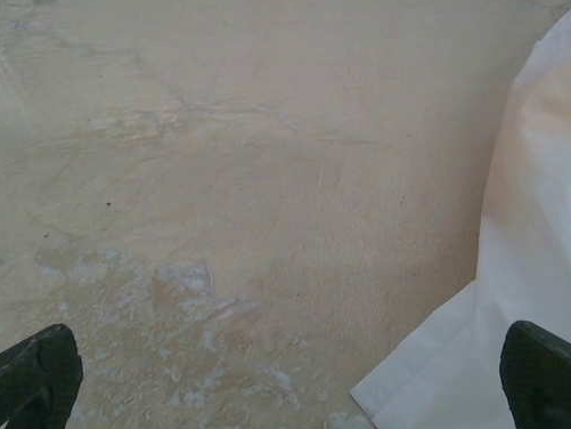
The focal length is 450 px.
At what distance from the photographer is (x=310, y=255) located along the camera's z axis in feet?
0.611

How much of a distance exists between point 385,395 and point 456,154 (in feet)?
0.413

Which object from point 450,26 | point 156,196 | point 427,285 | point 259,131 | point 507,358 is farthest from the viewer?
point 450,26

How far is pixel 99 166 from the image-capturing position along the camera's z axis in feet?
0.694

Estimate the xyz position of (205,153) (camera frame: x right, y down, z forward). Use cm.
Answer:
(-3.9, -3.0, 21.9)

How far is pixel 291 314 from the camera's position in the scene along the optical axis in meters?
0.171

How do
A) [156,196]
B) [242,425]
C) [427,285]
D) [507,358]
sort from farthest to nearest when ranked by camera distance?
[156,196] → [427,285] → [242,425] → [507,358]

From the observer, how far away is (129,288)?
0.175m

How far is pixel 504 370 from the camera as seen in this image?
0.312 ft

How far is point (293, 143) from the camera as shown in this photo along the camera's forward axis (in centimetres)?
22.4

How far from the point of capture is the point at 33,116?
231 millimetres

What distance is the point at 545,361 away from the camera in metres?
0.082

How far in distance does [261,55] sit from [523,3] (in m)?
0.201

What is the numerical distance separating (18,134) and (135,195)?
7.8 cm

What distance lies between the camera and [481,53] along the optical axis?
0.275m

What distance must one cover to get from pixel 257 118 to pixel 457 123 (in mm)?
108

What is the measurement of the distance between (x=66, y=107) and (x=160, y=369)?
0.507 ft

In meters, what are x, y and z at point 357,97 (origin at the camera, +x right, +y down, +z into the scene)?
(0.040, -0.066, 0.247)

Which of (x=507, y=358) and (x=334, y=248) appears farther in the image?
(x=334, y=248)

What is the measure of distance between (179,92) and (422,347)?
17.9cm

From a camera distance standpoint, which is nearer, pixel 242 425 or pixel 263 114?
pixel 242 425

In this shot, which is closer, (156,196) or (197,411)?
(197,411)

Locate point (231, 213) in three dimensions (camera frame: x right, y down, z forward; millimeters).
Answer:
(-24, 0, 197)
